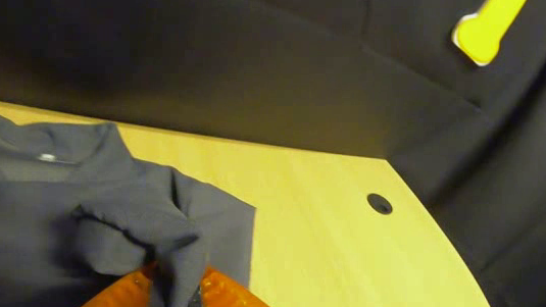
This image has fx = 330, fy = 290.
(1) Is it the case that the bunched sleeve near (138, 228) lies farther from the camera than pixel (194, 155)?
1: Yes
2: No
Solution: 2
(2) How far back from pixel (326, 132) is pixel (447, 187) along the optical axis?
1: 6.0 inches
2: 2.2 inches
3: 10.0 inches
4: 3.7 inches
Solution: 1
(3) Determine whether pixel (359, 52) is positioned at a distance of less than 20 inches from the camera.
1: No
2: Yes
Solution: 2
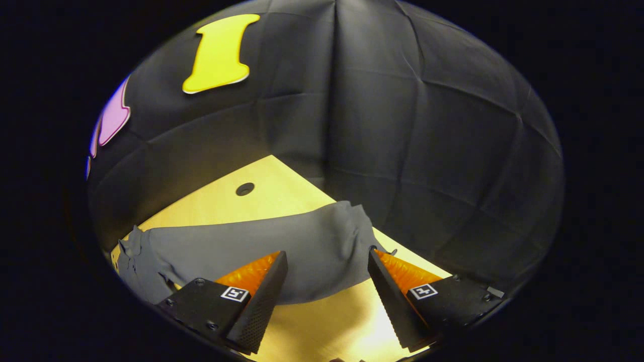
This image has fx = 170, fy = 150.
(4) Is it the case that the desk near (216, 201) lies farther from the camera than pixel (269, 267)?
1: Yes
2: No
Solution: 1
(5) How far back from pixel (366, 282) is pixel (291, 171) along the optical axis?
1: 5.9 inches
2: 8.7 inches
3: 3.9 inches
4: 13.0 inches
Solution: 2
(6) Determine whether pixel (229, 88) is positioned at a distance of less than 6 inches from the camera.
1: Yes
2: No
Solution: 2
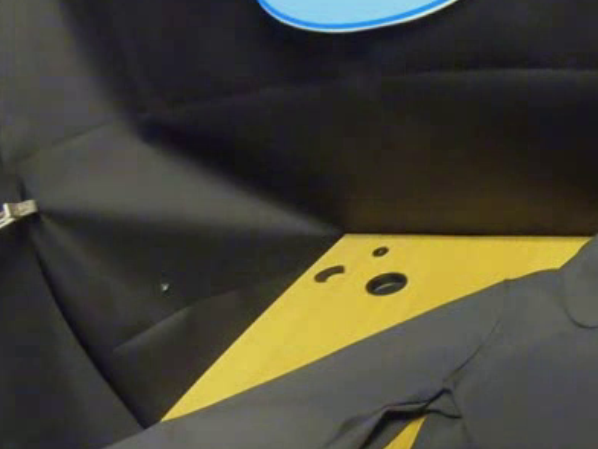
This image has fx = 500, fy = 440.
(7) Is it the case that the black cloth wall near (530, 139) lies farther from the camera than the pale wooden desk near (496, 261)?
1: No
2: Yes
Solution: 1
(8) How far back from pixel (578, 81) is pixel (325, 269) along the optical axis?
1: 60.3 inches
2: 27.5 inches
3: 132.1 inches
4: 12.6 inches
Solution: 4
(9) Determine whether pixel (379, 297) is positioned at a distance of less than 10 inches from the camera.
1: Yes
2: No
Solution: 2
